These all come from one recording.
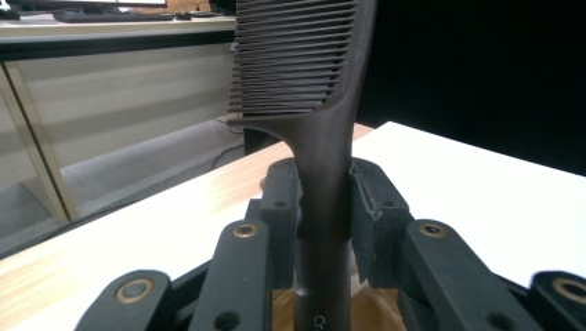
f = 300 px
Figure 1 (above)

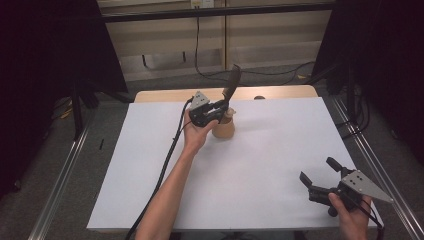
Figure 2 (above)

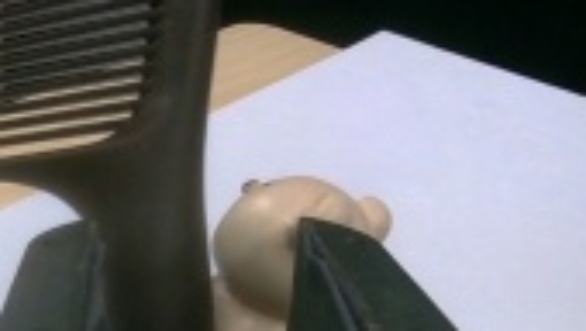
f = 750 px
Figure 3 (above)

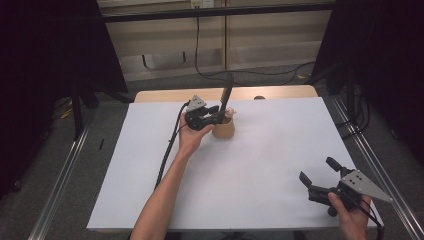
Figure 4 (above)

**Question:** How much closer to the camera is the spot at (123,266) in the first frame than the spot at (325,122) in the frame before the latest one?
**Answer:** 149 mm

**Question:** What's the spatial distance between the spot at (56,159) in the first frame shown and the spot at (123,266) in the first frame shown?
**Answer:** 1149 mm

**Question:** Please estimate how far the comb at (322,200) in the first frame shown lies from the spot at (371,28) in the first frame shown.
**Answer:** 54 mm

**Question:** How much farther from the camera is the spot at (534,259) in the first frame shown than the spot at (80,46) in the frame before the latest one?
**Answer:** 149 mm

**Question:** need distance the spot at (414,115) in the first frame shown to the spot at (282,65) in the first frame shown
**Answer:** 785 mm

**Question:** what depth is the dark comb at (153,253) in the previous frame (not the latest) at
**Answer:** 91 mm

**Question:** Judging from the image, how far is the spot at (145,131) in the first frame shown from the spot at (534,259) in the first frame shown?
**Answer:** 1408 mm

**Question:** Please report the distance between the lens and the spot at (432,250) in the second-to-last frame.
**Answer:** 308 mm

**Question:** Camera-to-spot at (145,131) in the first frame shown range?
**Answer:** 1337 mm

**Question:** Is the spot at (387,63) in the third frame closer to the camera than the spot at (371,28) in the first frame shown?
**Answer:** Nope

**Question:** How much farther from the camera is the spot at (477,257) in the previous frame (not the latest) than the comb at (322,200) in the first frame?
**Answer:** 217 mm

